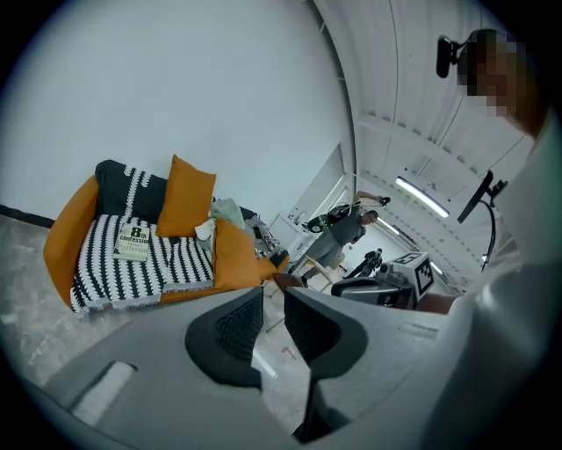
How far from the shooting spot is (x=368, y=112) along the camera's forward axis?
1481 mm

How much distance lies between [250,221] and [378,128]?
7.577ft

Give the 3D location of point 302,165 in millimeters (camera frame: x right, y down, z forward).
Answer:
(301, -807, 1739)

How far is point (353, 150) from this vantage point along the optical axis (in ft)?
8.228

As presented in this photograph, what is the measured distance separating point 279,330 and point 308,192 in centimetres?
220.8

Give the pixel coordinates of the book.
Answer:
(135, 241)

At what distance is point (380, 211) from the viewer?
14.077 feet

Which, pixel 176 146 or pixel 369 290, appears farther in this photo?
pixel 176 146

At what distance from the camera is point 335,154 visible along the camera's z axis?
2331 millimetres

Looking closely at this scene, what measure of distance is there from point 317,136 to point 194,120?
1479 millimetres

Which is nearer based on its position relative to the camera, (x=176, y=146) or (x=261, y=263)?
(x=176, y=146)

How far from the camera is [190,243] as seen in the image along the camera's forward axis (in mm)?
833

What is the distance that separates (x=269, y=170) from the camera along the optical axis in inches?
55.84

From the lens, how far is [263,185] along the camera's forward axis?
1.492m

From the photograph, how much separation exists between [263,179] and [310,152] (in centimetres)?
81.5

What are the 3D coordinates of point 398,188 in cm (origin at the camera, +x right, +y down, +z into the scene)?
(295.3, -88.8, 263.8)

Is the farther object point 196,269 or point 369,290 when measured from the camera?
point 196,269

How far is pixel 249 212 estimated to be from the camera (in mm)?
1525
